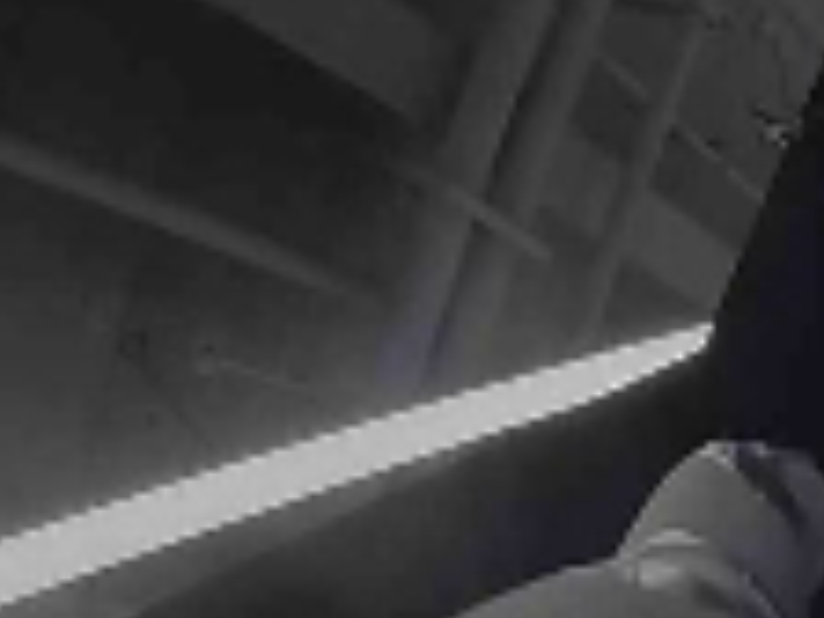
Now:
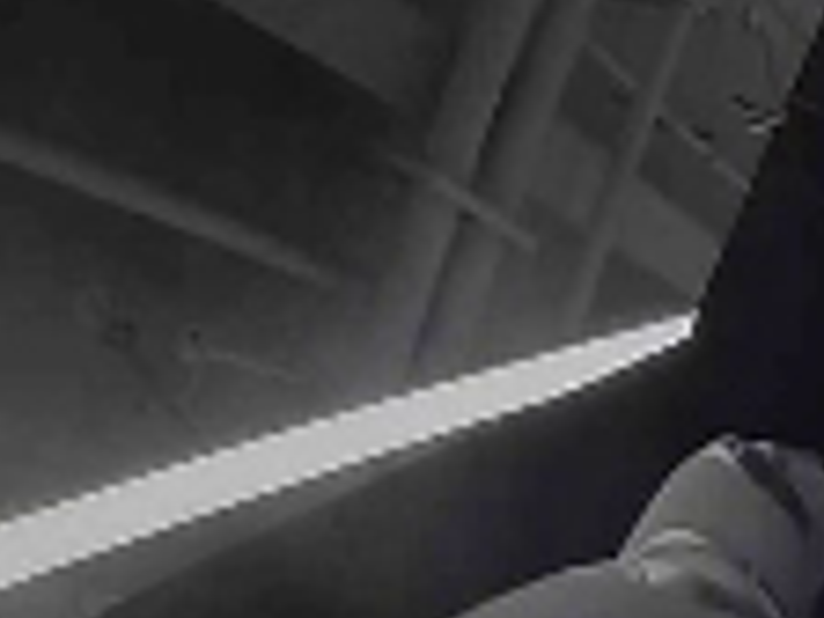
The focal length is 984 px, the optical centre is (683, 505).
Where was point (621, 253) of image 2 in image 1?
[634, 264]
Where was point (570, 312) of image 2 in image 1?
[584, 323]
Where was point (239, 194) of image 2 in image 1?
[252, 206]
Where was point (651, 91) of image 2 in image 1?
[664, 102]
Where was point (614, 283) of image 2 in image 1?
[627, 293]
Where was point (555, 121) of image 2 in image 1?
[568, 132]
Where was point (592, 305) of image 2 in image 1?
[606, 315]
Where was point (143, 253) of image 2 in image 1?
[156, 265]
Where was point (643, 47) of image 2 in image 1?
[656, 58]
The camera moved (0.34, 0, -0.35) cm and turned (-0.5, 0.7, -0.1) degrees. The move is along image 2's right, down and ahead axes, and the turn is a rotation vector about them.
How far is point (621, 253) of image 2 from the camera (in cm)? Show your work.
Same point in image 1: (634, 264)
Lens distortion: too large to triangulate
Estimated depth ≈ 260.7 cm
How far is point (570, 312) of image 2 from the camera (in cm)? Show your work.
Same point in image 1: (584, 323)
Lens distortion: too large to triangulate
Estimated depth ≈ 257.9 cm
